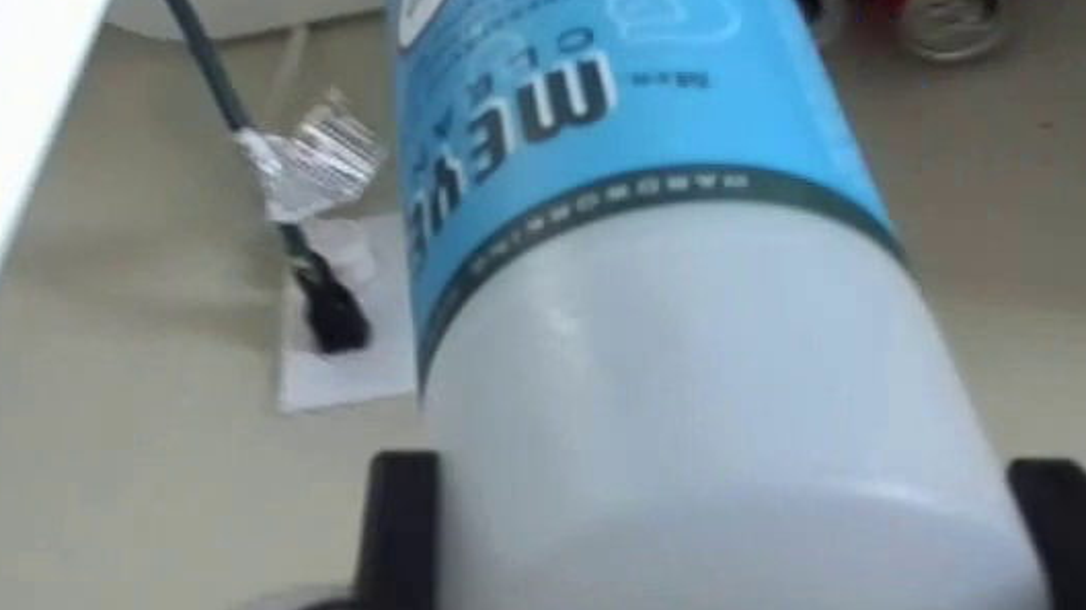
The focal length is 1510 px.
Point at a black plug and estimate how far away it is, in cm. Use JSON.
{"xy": [333, 313], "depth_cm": 71.5}
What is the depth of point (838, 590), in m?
0.141
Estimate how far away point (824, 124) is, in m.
0.182
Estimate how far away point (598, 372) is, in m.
0.150
